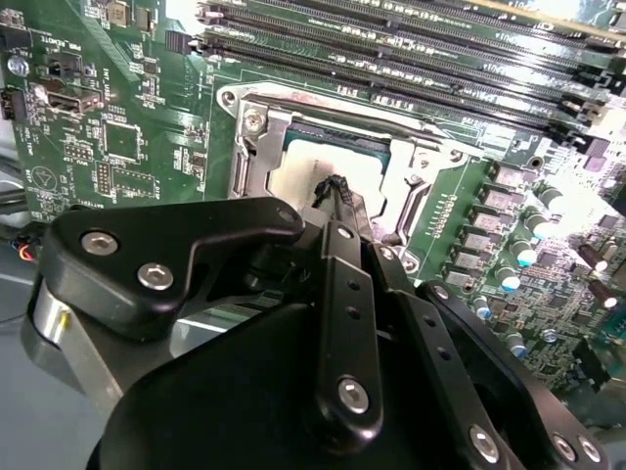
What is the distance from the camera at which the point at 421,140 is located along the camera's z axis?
154 millimetres

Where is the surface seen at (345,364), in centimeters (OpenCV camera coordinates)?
(0.6, 2.4, 6.9)

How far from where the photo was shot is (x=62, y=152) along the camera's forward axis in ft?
0.58

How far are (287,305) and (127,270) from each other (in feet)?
0.12

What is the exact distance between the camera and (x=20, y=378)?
6.52 inches

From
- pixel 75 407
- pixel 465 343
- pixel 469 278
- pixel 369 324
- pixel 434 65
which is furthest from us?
pixel 469 278

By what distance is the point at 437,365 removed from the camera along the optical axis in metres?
0.08

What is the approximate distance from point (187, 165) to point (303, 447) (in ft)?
0.46

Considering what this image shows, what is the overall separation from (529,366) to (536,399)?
5.63 inches

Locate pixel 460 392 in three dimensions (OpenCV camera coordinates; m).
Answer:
(0.029, 0.032, 0.076)

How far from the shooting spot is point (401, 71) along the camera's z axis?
0.14 meters

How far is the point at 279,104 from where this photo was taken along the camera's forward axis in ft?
0.50

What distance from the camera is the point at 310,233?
12.2cm

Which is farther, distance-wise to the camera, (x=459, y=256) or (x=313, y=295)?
(x=459, y=256)

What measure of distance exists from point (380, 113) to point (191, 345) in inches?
5.80

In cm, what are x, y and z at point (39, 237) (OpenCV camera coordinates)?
(-13.4, 0.3, 18.9)

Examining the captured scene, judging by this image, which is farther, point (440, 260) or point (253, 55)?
point (440, 260)

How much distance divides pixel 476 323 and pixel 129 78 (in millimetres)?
158

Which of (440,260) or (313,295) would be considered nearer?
(313,295)

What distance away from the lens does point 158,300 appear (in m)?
0.07

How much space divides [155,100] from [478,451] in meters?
0.16

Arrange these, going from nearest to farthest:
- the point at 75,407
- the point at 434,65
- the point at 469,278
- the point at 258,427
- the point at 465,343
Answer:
1. the point at 258,427
2. the point at 465,343
3. the point at 434,65
4. the point at 75,407
5. the point at 469,278

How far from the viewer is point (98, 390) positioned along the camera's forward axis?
0.07 m
